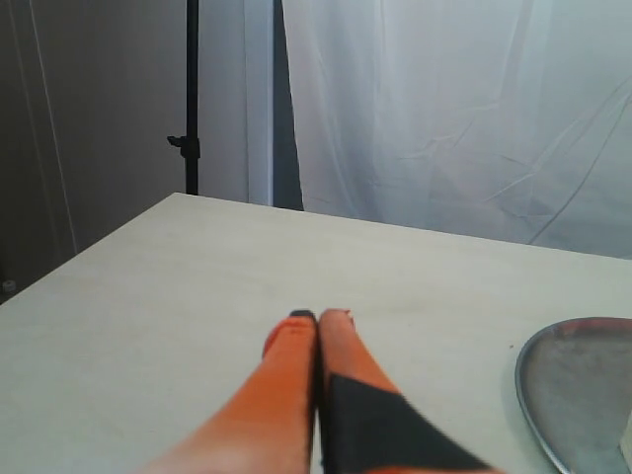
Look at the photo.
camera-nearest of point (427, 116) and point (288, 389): point (288, 389)
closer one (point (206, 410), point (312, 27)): point (206, 410)
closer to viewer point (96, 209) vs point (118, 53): point (118, 53)
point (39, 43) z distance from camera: 1.112 metres
